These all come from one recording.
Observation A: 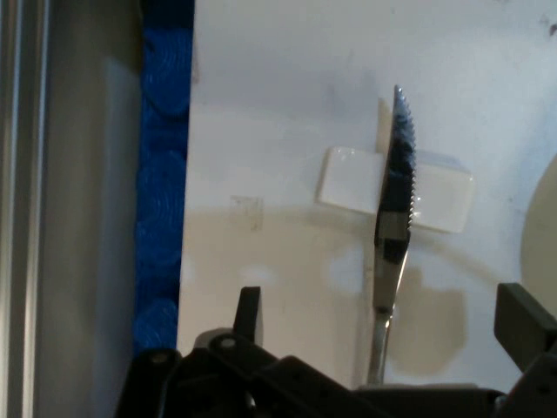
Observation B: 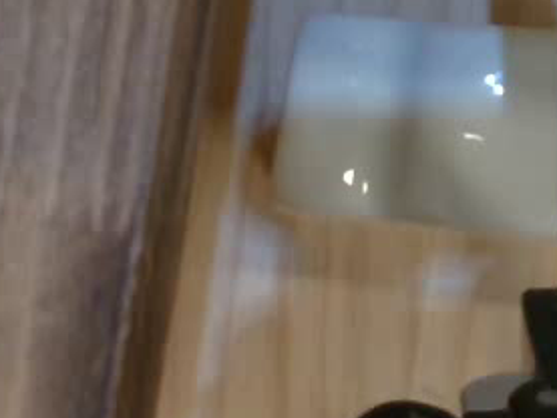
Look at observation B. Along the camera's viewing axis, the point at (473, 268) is 25.7 cm out.
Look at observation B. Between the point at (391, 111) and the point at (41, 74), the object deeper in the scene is the point at (391, 111).
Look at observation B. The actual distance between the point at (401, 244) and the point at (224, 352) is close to 4.6 cm.
